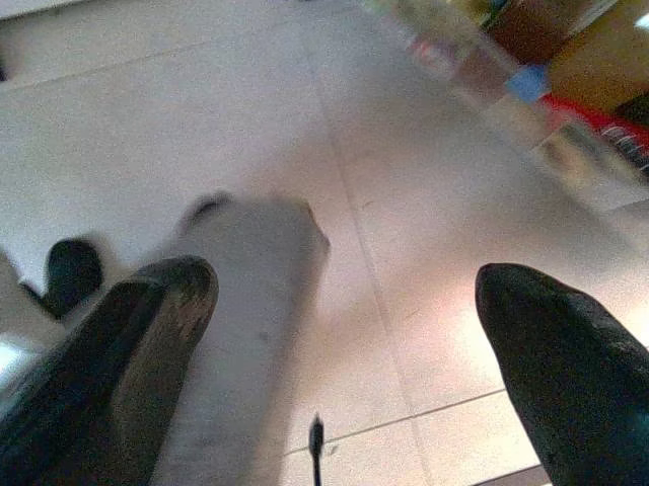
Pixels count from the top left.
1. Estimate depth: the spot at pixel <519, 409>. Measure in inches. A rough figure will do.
about 3 inches
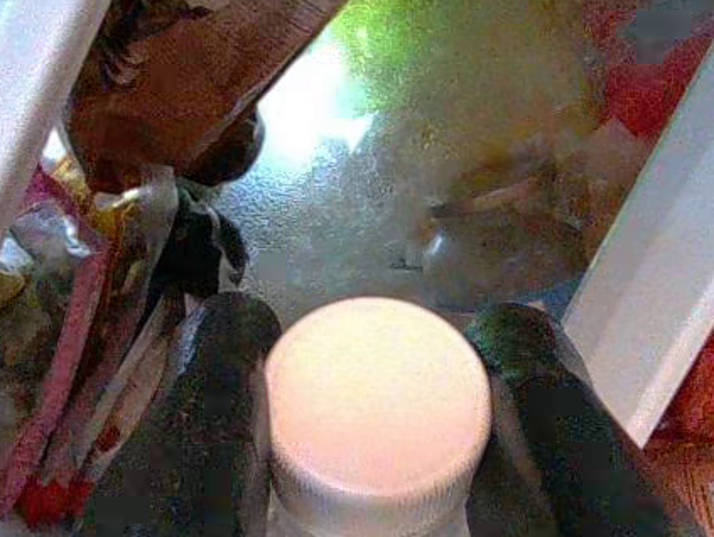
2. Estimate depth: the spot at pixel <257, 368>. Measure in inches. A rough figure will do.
about 3 inches
